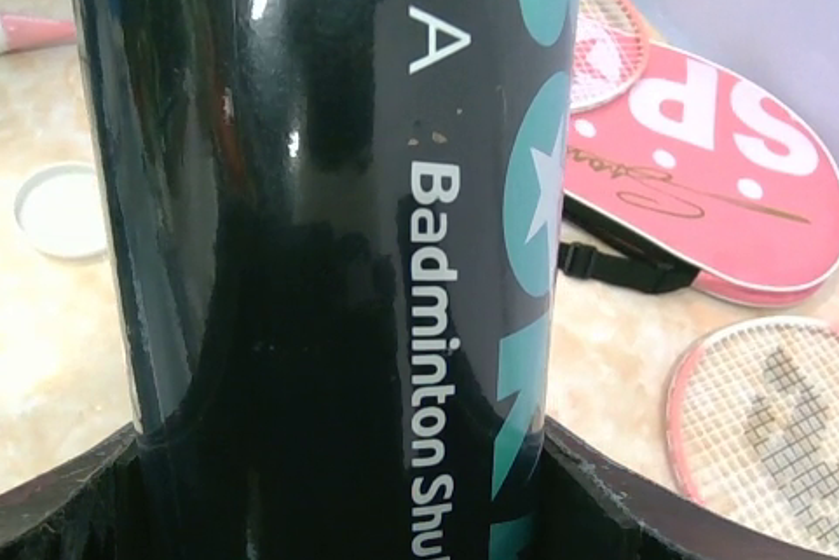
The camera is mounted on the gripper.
If a function returns true when its first argument is farther from the camera, does `check(the pink racket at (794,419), the tube)` return true?

yes

After mirroring the image horizontally, which of the two has the larger x coordinate, the pink racket or the tube?

the tube

If the camera's near clipping plane were pushed steadily outward, which of the pink racket or the tube would get clipped first?

the tube

A sideways reach starts at the tube and ends at the pink racket. Which image direction is that, left or right?

right

To crop the tube out of the photo while keeping the pink racket, which edge should you trim from: bottom or top?

top

Does a band rising from the image's bottom edge touch the tube before it touches the pink racket?

no

